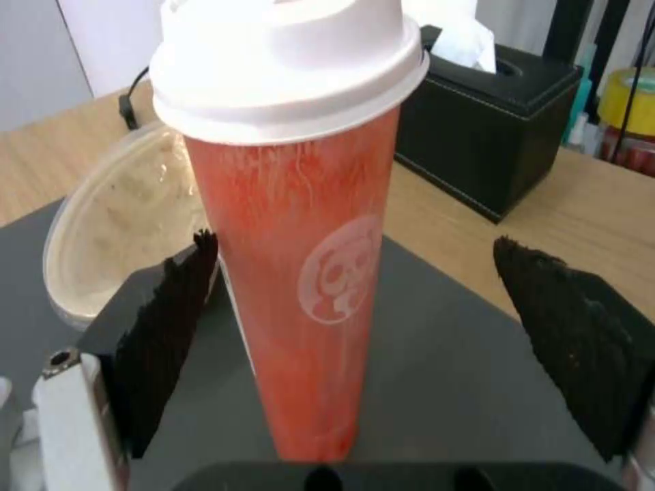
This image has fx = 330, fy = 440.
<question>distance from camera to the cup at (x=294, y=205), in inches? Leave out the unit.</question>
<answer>3.9</answer>
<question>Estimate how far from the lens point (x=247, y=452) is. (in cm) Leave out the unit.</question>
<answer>21.0</answer>
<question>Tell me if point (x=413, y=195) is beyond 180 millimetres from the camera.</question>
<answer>yep</answer>
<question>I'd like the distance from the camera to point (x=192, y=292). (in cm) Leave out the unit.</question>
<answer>9.9</answer>
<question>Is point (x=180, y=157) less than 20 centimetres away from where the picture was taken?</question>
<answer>nope</answer>
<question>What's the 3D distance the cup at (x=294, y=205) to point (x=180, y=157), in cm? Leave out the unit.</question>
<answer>28.9</answer>
